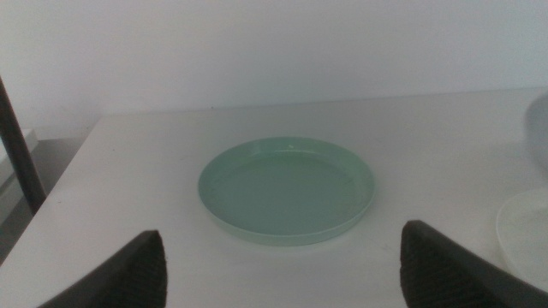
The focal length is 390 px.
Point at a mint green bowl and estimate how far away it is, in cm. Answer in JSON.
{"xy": [286, 186], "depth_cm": 42.5}
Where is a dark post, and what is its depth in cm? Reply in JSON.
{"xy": [10, 129], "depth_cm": 38.4}
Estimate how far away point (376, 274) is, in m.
0.316
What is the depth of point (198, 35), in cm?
56.9
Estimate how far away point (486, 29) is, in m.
0.597
